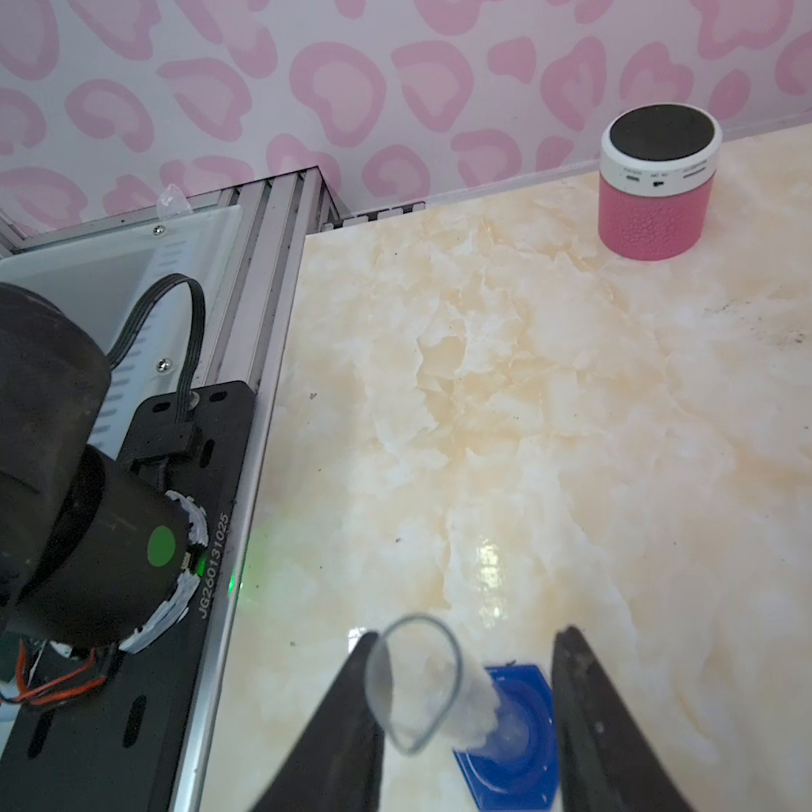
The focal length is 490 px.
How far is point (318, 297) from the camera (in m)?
0.326
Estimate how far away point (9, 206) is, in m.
0.425
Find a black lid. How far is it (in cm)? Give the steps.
Location: (659, 133)
Edges: (609, 132), (714, 132)
Apparent size = 714 − 609 = 105 px
Physical size ≈ 5.3 cm
Depth = focal length × physical size / apparent size = 490 × 5.3 / 105 = 24.7 cm
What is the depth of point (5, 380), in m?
0.133
